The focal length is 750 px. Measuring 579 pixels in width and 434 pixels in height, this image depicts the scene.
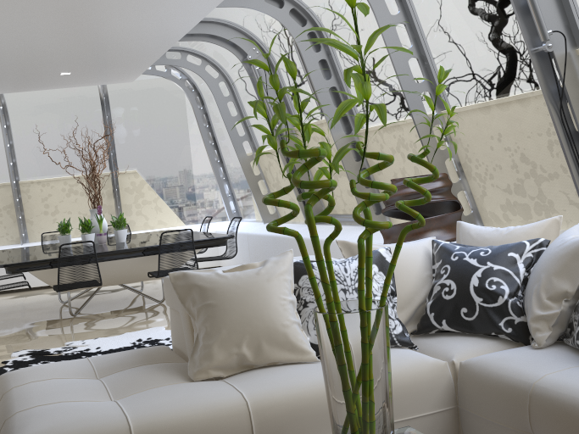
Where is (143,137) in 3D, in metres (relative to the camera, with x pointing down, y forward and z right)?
(-1.27, 11.89, -2.33)

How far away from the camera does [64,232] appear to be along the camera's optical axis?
9.17 meters

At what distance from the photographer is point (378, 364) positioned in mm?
1976

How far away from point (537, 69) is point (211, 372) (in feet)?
9.42

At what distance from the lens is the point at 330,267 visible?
214cm

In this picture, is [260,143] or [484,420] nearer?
[484,420]

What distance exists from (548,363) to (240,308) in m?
1.29

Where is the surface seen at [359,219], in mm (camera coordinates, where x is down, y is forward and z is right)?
(5, 1897, 174)

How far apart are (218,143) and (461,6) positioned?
689 cm

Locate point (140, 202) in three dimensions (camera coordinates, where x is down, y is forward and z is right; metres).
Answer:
(-0.24, 12.14, -2.43)

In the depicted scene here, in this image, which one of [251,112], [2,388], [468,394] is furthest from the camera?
[251,112]

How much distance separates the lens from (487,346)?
134 inches

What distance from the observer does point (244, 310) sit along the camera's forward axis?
335 centimetres

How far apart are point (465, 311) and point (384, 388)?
1650 mm

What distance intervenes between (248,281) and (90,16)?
3.95 meters

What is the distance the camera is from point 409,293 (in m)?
3.75

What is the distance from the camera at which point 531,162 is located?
5.52 m

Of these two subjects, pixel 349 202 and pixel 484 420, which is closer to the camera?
pixel 484 420

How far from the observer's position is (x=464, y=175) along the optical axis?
637cm

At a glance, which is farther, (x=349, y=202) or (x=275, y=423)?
(x=349, y=202)

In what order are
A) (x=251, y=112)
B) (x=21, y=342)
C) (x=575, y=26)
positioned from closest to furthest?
1. (x=575, y=26)
2. (x=21, y=342)
3. (x=251, y=112)

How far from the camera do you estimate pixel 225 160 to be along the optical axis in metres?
12.0

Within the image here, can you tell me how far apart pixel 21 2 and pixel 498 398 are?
4.67 m
